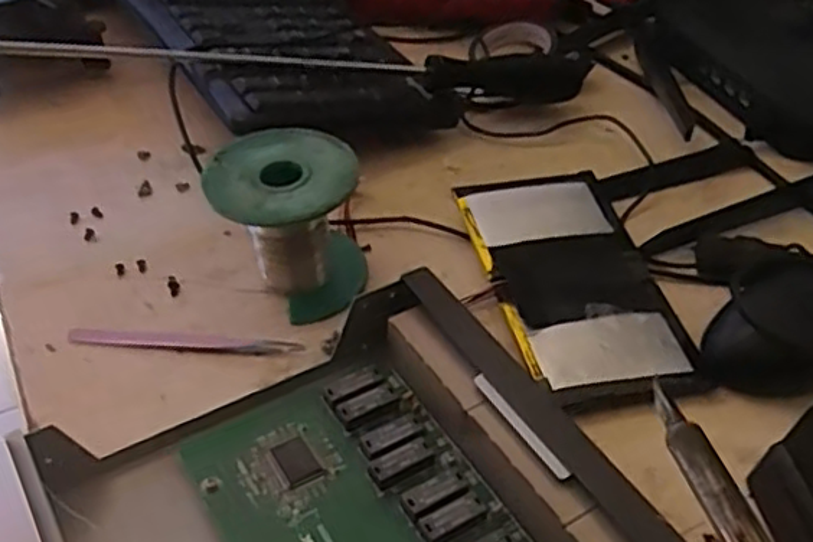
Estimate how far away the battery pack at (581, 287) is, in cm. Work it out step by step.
Edges: (453, 190), (710, 388)
Real size across the view ~ 16.1 cm
Size in the image = sqrt((710 - 453)**2 + (388 - 190)**2) = 324 px
Focal length ~ 830 px
Depth = focal length * real size / size in the image = 830 * 16.1 / 324 = 41.2 cm
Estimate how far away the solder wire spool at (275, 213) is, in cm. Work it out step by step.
Edges: (293, 127), (293, 325)
Real size across the view ~ 9.4 cm
Size in the image = 325 - 127 = 198 px
Depth = focal length * real size / size in the image = 830 * 9.4 / 198 = 39.4 cm
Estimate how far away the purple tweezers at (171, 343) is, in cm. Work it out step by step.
Edges: (67, 336), (303, 347)
Real size across the view ~ 10.7 cm
Size in the image = sqrt((303 - 67)**2 + (347 - 336)**2) = 236 px
Depth = focal length * real size / size in the image = 830 * 10.7 / 236 = 37.6 cm
